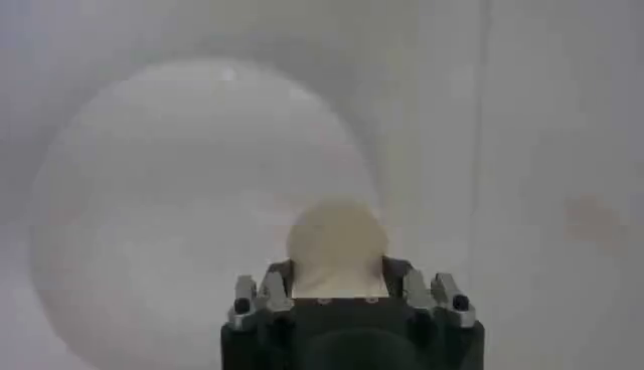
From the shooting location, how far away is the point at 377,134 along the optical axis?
377 mm

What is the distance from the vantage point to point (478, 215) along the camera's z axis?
0.431 m

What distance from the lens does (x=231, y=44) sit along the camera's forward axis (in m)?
0.317

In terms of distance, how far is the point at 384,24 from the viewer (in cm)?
37.6

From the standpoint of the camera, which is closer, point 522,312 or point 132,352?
point 132,352

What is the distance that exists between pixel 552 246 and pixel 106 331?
1.841 ft

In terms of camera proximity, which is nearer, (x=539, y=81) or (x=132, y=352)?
(x=132, y=352)

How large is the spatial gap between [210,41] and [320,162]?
15.7cm

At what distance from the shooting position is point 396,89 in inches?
15.14

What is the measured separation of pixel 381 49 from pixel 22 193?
368mm

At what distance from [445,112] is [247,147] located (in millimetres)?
250

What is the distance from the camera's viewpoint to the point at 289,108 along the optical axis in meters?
0.325

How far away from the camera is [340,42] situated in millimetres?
358

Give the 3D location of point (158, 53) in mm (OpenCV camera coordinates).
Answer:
(-150, -123, 294)

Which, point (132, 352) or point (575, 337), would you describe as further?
point (575, 337)

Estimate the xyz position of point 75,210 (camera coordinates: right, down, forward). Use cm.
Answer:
(-20.4, 1.7, 26.6)

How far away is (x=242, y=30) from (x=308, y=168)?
150 mm

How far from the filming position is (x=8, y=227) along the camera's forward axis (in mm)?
258

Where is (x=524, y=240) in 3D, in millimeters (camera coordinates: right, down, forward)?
(282, 72, 458)

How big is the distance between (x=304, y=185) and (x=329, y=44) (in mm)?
155

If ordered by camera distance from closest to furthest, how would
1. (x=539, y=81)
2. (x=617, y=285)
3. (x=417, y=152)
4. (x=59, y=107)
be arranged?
(x=59, y=107), (x=417, y=152), (x=539, y=81), (x=617, y=285)

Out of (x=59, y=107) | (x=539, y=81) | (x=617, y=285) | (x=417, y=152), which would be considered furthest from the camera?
(x=617, y=285)

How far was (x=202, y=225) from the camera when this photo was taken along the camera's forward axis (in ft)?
1.009
